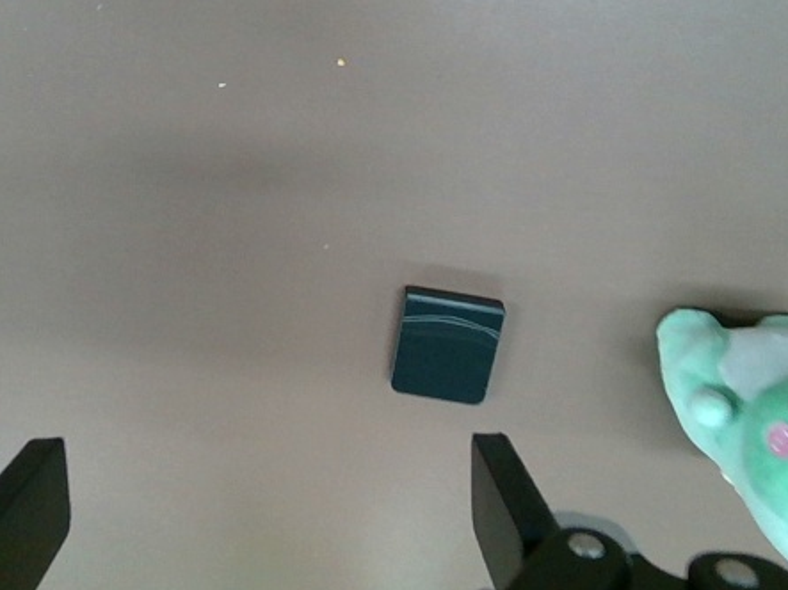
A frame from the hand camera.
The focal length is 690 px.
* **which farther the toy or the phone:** the phone
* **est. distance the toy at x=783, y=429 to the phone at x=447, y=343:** 21 centimeters
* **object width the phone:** 7 centimeters
